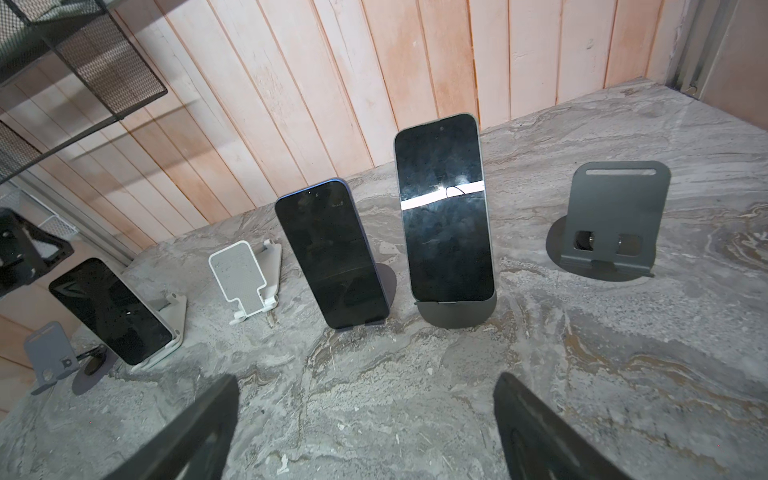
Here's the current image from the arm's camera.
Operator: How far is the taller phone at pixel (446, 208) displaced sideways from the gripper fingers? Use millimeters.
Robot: 72mm to the right
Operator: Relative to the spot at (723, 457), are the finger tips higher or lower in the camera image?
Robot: Higher
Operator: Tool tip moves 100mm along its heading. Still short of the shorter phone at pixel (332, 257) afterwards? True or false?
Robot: True
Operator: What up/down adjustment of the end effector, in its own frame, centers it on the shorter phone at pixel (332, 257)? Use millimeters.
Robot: 46mm down
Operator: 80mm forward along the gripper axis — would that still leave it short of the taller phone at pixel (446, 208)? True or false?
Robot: True
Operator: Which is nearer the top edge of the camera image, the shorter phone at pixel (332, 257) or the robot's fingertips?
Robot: The shorter phone at pixel (332, 257)
